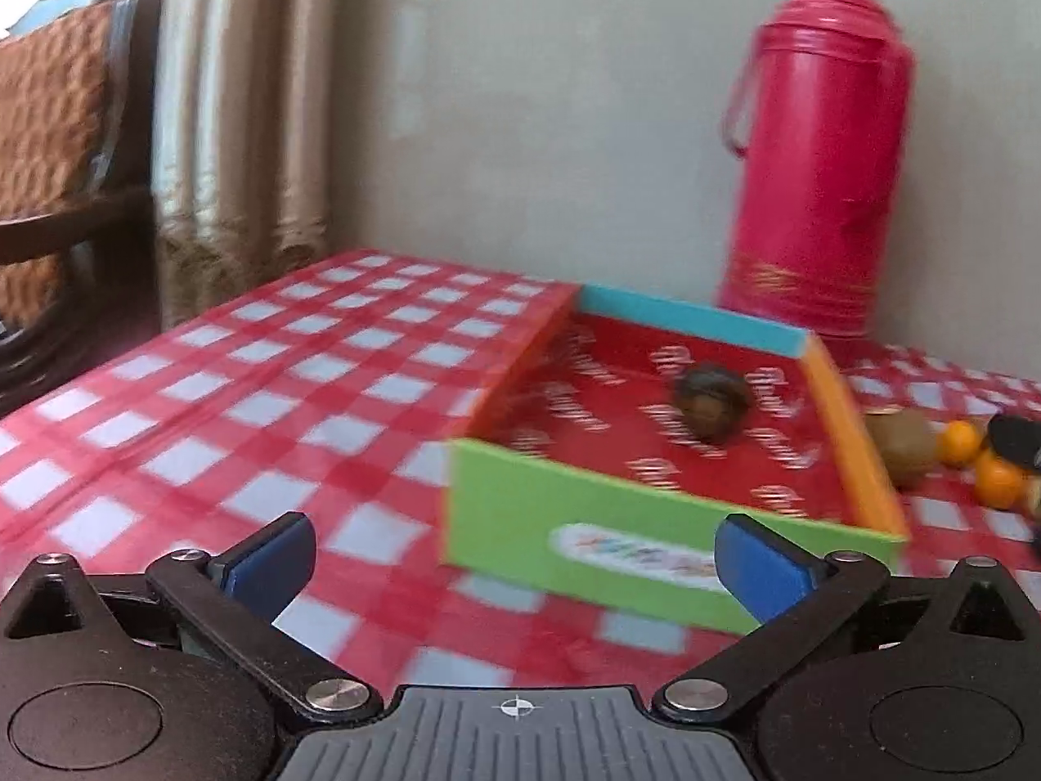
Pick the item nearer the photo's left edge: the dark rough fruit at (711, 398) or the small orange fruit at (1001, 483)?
the dark rough fruit
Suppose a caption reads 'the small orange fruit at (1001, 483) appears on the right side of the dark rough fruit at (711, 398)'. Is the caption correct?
yes
